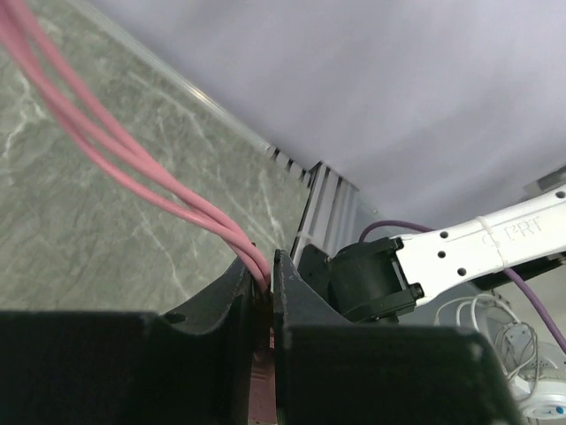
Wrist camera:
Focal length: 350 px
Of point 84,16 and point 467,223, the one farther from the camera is point 84,16.
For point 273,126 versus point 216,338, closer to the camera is point 216,338.
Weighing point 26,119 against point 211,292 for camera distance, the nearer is point 211,292.
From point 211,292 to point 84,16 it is 52.9 cm.
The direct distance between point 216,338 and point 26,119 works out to 39.4 cm.
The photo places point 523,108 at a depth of 47.9 cm.
